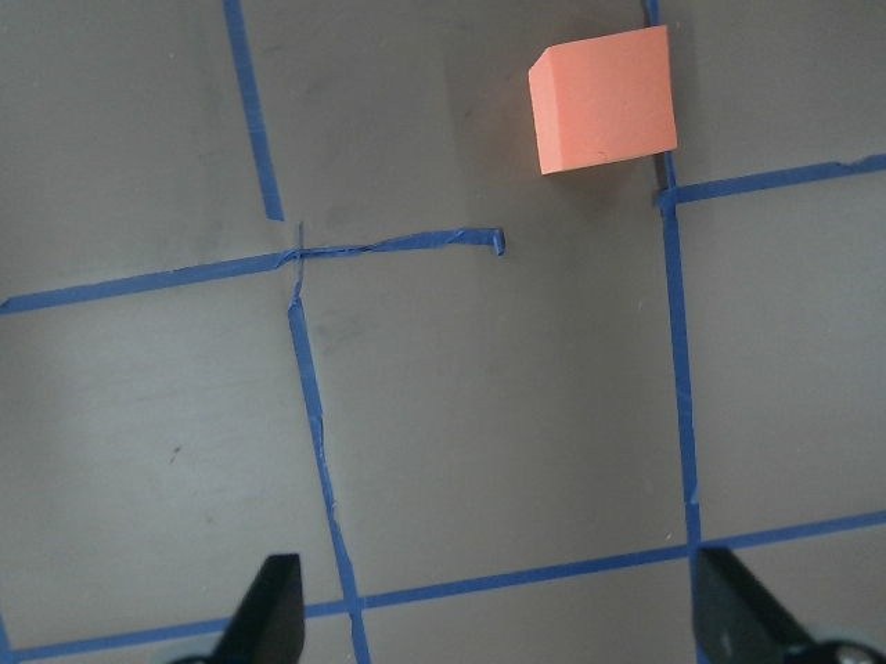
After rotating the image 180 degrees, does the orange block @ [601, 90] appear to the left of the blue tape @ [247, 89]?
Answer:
Yes
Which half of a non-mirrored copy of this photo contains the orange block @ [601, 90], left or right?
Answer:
Right
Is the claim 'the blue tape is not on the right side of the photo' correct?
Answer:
Yes
